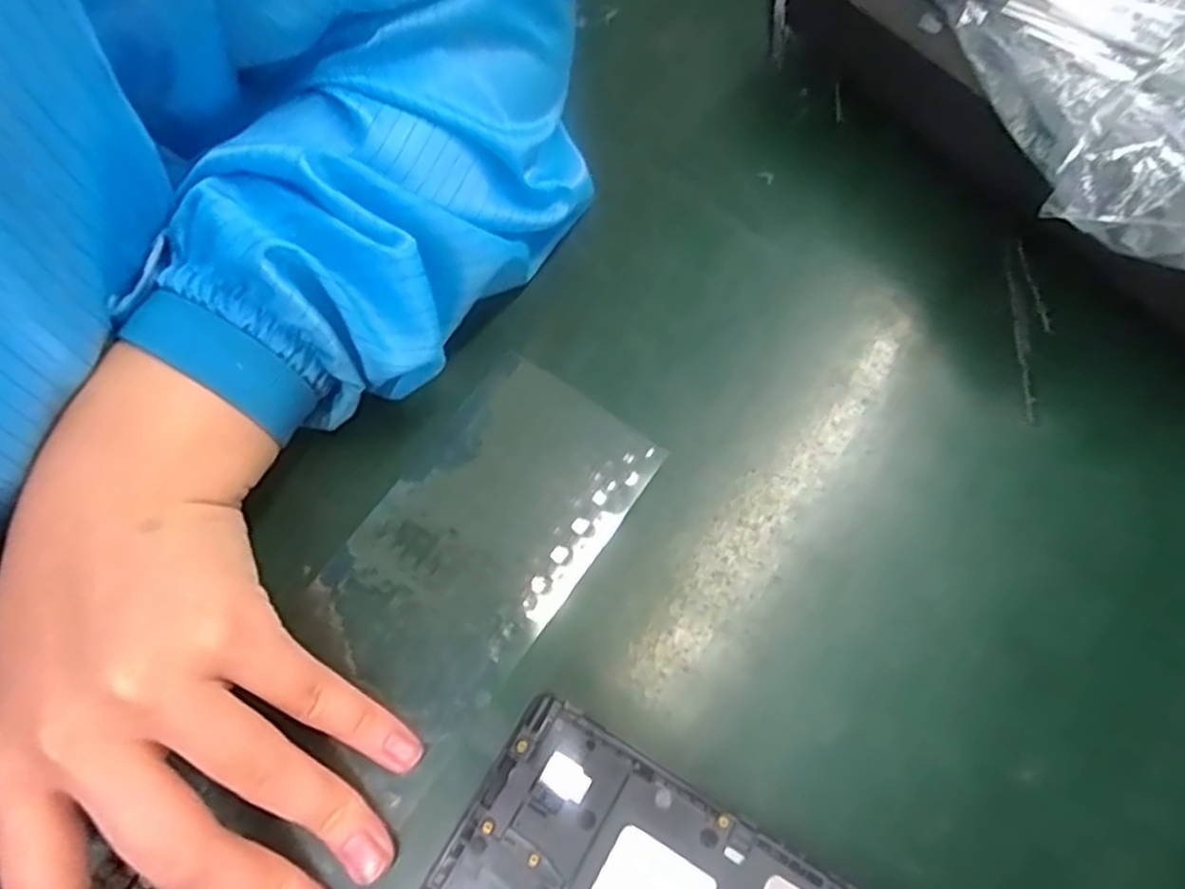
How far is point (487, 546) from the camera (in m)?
0.248
